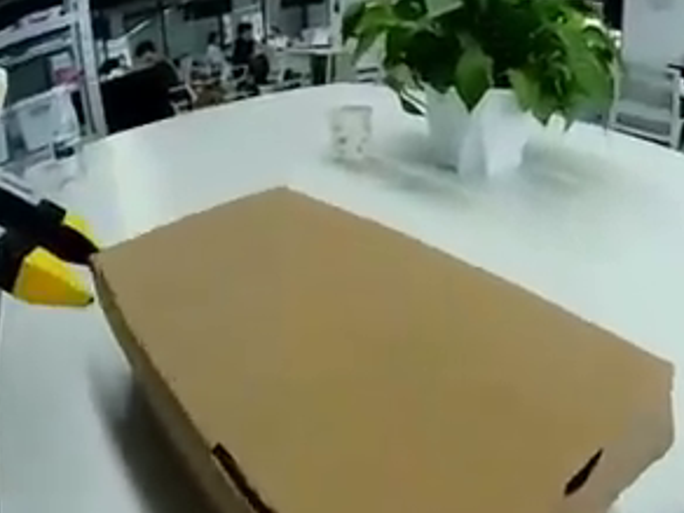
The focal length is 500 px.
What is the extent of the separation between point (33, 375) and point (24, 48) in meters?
2.23

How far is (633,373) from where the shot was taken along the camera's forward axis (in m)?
0.15

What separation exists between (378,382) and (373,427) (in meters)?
0.02

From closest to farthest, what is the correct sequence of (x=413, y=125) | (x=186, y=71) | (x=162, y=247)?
(x=162, y=247), (x=413, y=125), (x=186, y=71)

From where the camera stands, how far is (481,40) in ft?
1.82

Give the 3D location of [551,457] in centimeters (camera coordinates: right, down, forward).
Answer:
(5.7, 5.4, 11.9)

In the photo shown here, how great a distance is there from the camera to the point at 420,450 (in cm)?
12.6

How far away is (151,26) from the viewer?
19.023 ft

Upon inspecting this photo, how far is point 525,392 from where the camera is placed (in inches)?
5.58

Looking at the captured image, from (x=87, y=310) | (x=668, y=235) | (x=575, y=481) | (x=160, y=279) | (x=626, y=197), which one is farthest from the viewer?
(x=626, y=197)

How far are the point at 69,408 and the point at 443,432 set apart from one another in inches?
11.42

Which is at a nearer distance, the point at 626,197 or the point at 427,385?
the point at 427,385

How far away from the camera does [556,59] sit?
0.56 metres

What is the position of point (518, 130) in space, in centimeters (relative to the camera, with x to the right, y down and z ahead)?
(24.4, -18.7, 65.8)

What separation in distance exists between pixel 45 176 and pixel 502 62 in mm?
1032

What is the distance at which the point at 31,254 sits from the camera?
9.50 inches

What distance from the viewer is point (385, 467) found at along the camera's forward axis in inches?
4.80

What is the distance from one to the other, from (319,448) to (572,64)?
1.899 ft

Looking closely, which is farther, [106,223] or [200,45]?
[200,45]

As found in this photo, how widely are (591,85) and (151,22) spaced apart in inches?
262.82

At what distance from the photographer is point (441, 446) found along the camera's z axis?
0.415ft

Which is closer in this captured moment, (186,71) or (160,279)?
(160,279)

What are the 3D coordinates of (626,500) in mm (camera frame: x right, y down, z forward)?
(147, 121, 201)
